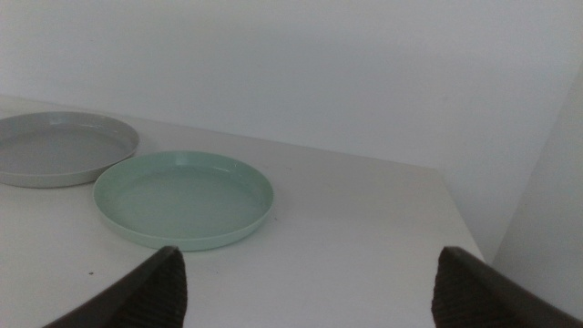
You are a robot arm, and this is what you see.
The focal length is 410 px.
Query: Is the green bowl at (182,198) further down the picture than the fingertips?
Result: No.
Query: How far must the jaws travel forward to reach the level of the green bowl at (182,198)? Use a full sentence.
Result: For the fingertips to be even with the green bowl at (182,198), the arm must advance 31.3 cm.
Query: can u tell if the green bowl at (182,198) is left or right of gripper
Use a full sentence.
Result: Relative to my fingers, the green bowl at (182,198) is on my left.
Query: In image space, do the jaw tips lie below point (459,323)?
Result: No.
